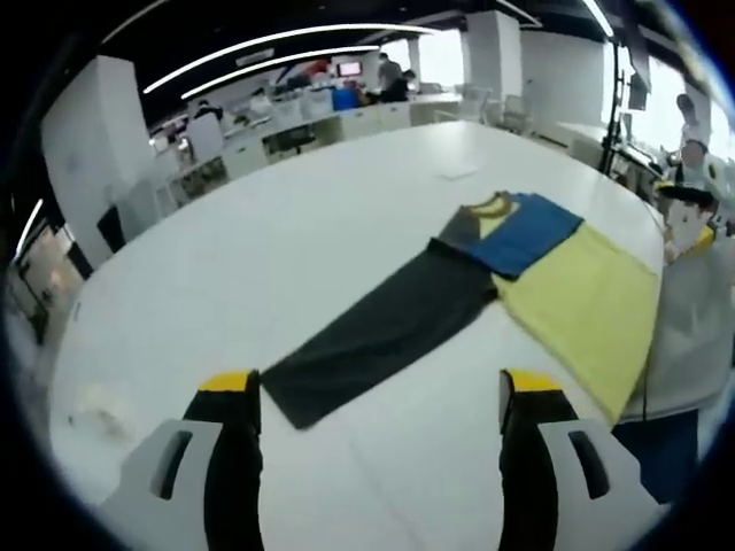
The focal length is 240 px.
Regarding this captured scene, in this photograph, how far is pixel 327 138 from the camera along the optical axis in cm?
250.1

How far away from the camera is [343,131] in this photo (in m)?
2.09

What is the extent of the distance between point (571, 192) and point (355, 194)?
23.90 inches

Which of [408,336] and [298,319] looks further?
[298,319]

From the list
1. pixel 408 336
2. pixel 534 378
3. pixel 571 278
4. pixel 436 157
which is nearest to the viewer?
pixel 534 378

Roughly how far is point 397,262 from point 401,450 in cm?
25.9

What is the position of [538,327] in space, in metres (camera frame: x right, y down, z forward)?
(0.200, 0.073, 0.250)

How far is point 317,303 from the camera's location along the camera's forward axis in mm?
325

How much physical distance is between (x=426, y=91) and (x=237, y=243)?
493.8 cm

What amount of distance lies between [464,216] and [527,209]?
158mm

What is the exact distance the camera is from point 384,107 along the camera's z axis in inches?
82.91

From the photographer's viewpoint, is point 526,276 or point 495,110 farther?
point 495,110

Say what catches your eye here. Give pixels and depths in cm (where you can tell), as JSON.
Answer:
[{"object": "small crumpled white scrap", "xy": [98, 402]}, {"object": "white table", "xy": [287, 253], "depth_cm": 41.6}, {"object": "dark grey sleeve", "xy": [385, 333], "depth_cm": 27.8}]

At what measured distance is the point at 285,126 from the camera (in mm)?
1860

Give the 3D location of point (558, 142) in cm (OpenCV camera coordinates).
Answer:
(363.2, -253.4, 336.6)

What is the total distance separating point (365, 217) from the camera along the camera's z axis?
18.53 inches

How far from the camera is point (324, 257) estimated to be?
1.295 ft

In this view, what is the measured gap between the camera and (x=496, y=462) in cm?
15.4
